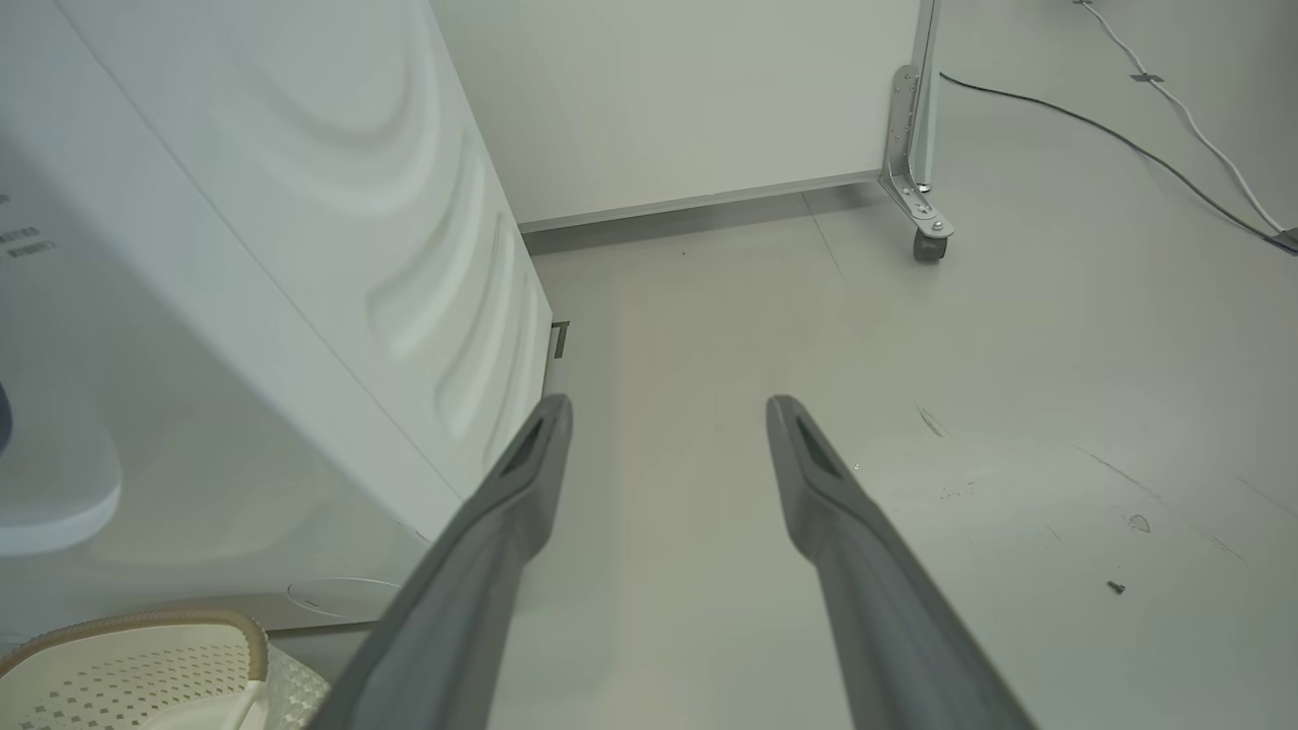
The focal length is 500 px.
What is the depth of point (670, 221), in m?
0.968
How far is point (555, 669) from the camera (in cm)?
46.2
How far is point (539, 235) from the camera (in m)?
1.009
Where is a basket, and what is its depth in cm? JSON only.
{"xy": [159, 670], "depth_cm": 43.1}
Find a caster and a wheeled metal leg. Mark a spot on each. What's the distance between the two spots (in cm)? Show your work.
Caster: pixel (930, 246), depth ≈ 73.5 cm
Wheeled metal leg: pixel (894, 178), depth ≈ 81.8 cm
Offset across the image ≈ 14.0 cm
Depth offset = 81.8 − 73.5 = 8.3 cm
Distance = √(offset across the image² + depth offset²) = √(14.0² + 8.3²) = 16.3 cm
